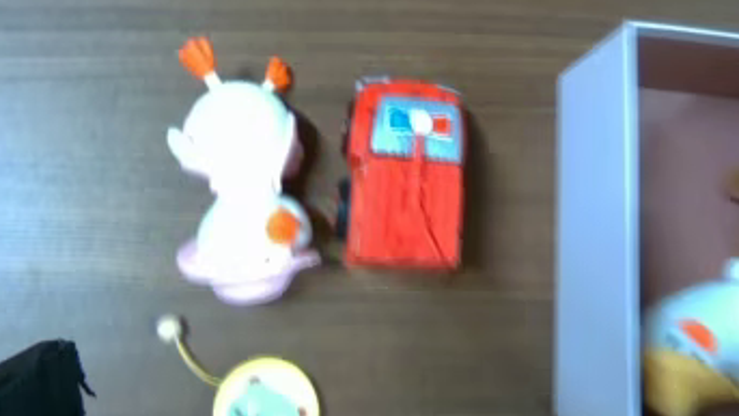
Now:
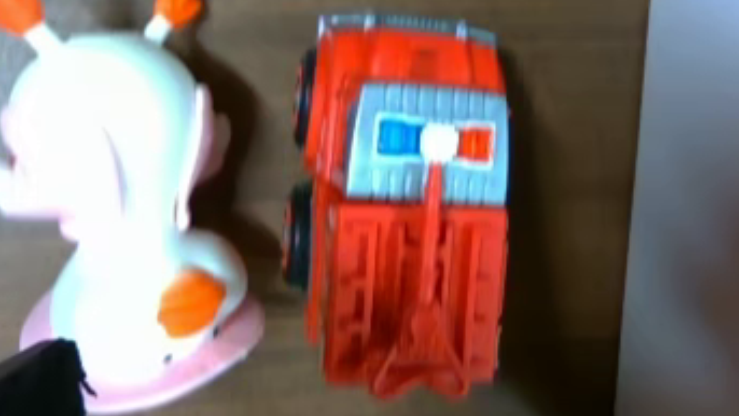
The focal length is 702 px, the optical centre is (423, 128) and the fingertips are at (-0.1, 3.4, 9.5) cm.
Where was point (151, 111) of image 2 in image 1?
[266, 118]
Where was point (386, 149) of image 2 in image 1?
[393, 126]
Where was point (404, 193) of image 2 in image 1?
[403, 151]
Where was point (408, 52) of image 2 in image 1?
[407, 90]
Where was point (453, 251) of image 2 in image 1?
[430, 185]
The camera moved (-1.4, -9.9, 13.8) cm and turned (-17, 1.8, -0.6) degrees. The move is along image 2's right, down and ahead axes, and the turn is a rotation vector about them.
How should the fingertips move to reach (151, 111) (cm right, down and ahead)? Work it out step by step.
Same point in image 1: (266, 118)
Lens distortion: small
With the camera's turn undone = (266, 118) rotated by (17, -1.8, 0.6) degrees = (235, -100)
Shift in y = -100 − 111 = -211 px
Pixels from centre = -100 − 128 = -228 px
Depth = (focal length × move down − pixels from centre × move ahead) / shift = (702 × (-9.9) − (-228) × 13.8) / (-211) = (-6949.8 − (-3146.4)) / (-211) = -3803.4 / (-211) = 18.0 cm
Right of the camera = (x − centre x) × depth / focal length = (151 − 423) × 18.0 / 702 = -7.0 cm
Down from the camera = (y − centre y) × depth / focal length = (111 − 128) × 18.0 / 702 = -0.4 cm
Offset = (right, down, depth) − fingertips = (-7.0, -0.4, 18.0) − (-0.1, 3.4, 9.5) = (-6.9, -3.8, 8.5) cm
Is that point where the fingertips would close? no
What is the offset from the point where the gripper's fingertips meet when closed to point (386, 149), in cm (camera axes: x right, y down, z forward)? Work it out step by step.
Same point in image 1: (393, 126)
Lens distortion: small
With the camera's turn undone = (393, 126) rotated by (17, -1.8, 0.6) degrees = (370, -89)
Shift in y = -89 − 149 = -238 px
Pixels from centre = -89 − 128 = -217 px
Depth = (focal length × move down − pixels from centre × move ahead) / shift = (702 × (-9.9) − (-217) × 13.8) / (-238) = (-6949.8 − (-2994.6)) / (-238) = -3955.2 / (-238) = 16.6 cm
Right of the camera = (x − centre x) × depth / focal length = (386 − 423) × 16.6 / 702 = -0.9 cm
Down from the camera = (y − centre y) × depth / focal length = (149 − 128) × 16.6 / 702 = 0.5 cm
Offset = (right, down, depth) − fingertips = (-0.9, 0.5, 16.6) − (-0.1, 3.4, 9.5) = (-0.8, -2.9, 7.1) cm
Is that point where the fingertips would close? no
